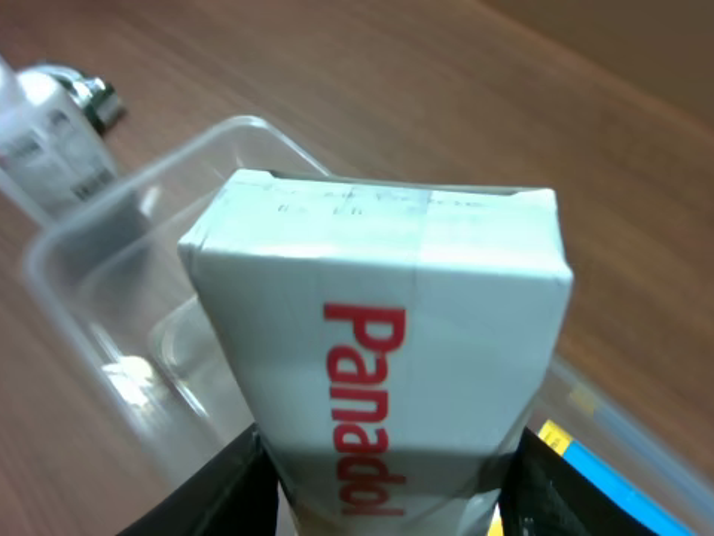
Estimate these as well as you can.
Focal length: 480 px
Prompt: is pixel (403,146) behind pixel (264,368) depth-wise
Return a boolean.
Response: true

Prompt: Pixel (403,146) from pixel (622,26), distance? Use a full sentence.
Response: The 3D distance between pixel (403,146) and pixel (622,26) comes to 208 millimeters.

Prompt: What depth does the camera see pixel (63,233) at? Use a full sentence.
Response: From the lens, pixel (63,233) is about 231 millimeters away.

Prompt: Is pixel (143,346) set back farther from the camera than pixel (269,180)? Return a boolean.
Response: true

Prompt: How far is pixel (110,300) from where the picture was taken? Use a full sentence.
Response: Pixel (110,300) is at a depth of 314 millimeters.

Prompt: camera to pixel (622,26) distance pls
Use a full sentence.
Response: Pixel (622,26) has a depth from the camera of 374 millimeters.

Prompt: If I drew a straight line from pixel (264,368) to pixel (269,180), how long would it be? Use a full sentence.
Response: distance from pixel (264,368) to pixel (269,180) is roughly 26 millimeters

